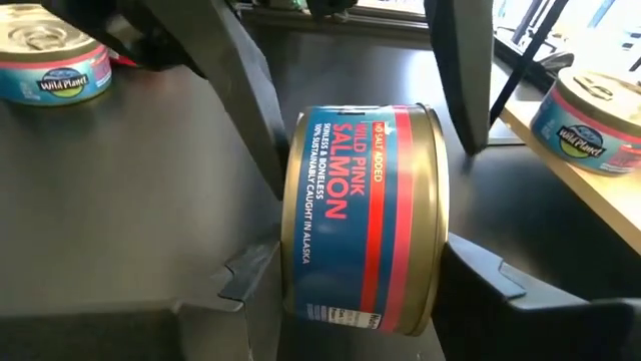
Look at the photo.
Prompt: Would you mind estimating how wide the round blue-and-red-labelled metal salmon tin @ (363,215) is? I need it in inches.
Response: 1.7

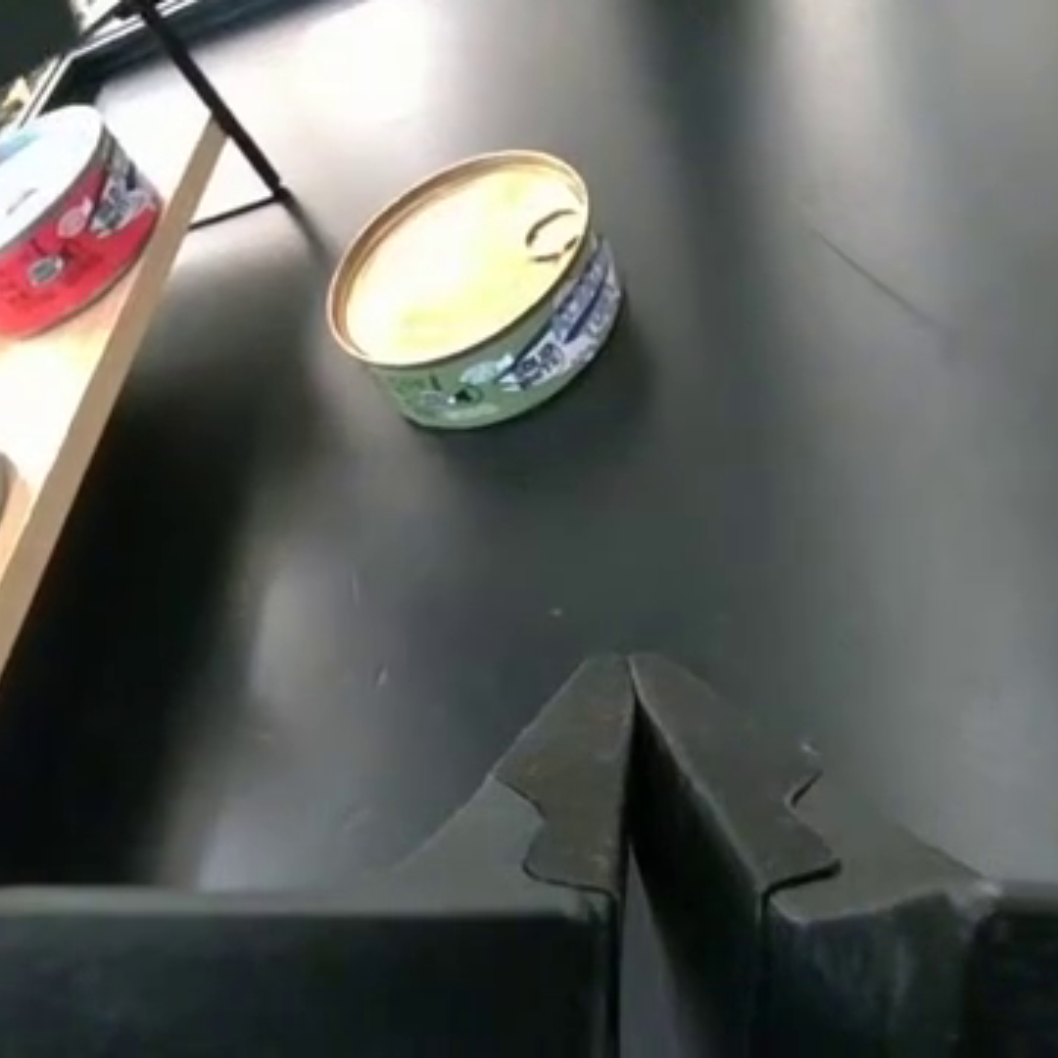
Prompt: Would you mind estimating how wide the gold-lidded tin @ (468,295) is? I need it in inches.
Response: 2.9

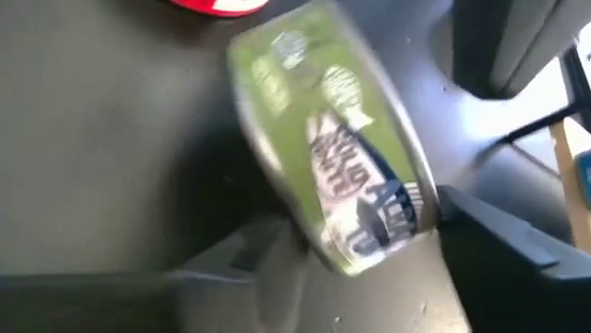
Prompt: Would you mind estimating how wide the green-labelled tin @ (337,183) is? I need it in inches.
Response: 1.3

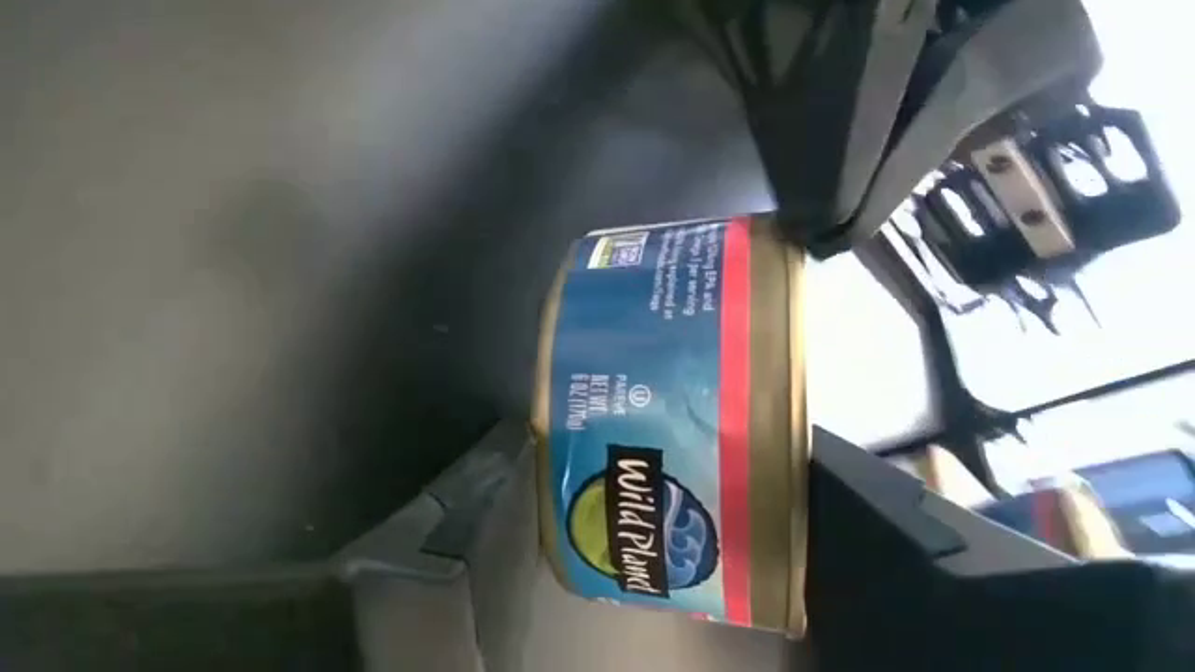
Prompt: Would you mind estimating how wide the tin @ (676,420) is? I need it in inches.
Response: 1.7

